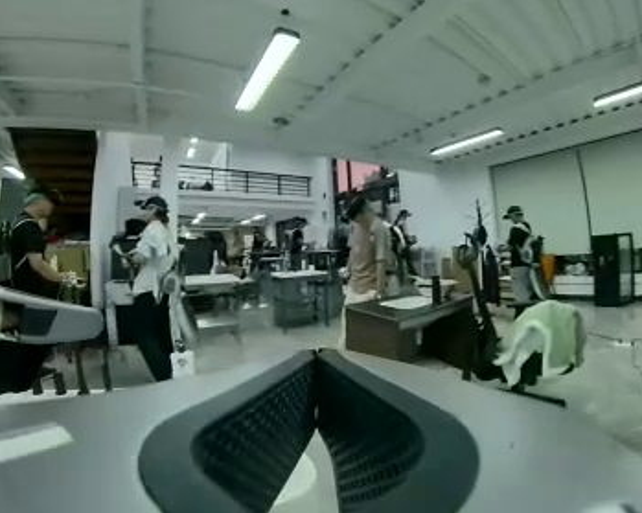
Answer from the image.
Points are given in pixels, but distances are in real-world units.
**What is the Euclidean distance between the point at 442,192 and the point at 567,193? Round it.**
My estimate is 214 centimeters.

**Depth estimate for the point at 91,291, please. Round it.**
Roughly 268 centimeters from the viewpoint.

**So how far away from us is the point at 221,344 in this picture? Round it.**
It's roughly 313 centimeters from the lens.

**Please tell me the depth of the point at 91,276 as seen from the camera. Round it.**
That's 267 centimeters.

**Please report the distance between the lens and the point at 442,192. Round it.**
Roughly 484 centimeters from the viewpoint.

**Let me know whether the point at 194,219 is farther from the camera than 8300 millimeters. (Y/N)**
N.

